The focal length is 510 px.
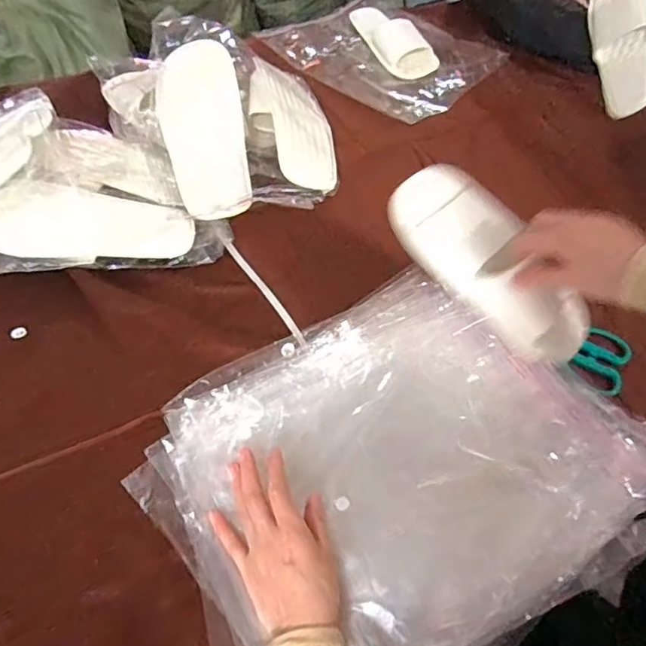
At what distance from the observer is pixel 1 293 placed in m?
0.643

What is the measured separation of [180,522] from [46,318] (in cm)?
30.9

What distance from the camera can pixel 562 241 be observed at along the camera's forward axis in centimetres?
42.7

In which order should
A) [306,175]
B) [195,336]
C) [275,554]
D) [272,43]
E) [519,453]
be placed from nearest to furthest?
[275,554]
[519,453]
[195,336]
[306,175]
[272,43]

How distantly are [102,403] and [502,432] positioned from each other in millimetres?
438

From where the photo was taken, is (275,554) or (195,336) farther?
(195,336)

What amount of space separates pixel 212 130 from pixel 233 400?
40.7cm

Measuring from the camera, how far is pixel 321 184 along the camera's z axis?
2.379 feet

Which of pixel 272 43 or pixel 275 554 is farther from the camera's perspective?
pixel 272 43

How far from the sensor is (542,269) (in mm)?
447

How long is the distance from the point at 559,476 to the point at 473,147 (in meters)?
0.544

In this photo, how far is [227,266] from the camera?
2.217 feet

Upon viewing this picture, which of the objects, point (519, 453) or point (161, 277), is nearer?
point (519, 453)

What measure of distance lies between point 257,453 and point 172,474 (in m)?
0.080

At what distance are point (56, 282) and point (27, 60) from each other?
74.4 centimetres

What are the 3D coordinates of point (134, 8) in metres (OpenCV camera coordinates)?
(-0.583, -0.989, 1.676)

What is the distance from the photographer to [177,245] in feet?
2.219

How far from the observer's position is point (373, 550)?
0.478 m

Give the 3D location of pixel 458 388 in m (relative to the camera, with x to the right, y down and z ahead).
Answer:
(0.150, 0.071, 0.548)

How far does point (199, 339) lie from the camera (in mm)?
637

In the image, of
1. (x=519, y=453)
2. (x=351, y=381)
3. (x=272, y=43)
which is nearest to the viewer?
(x=519, y=453)

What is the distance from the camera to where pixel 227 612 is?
0.459 meters

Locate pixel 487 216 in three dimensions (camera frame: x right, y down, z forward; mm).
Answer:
(172, -110, 515)
